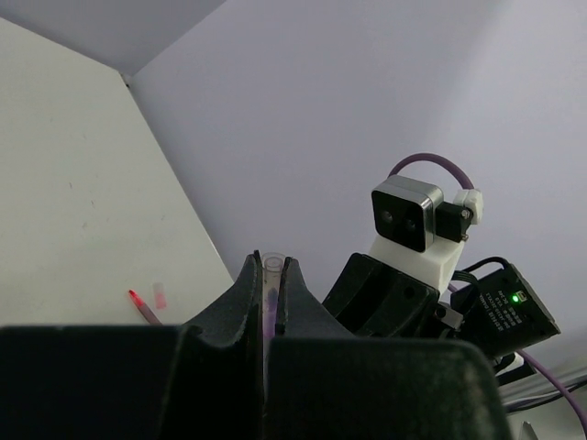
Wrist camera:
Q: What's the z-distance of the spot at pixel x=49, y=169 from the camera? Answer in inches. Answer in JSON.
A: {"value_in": 18.7}
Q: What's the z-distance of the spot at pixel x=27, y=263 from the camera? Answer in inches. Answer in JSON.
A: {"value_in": 15.1}
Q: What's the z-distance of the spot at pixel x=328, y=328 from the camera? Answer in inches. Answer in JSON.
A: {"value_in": 3.1}
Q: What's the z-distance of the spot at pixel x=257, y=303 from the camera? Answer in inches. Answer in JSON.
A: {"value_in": 3.8}
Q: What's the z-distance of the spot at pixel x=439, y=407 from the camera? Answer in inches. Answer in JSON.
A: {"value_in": 1.2}
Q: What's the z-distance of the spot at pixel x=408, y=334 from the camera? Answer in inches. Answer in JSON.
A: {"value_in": 8.1}
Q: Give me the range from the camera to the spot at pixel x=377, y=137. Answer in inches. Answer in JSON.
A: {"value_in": 29.0}
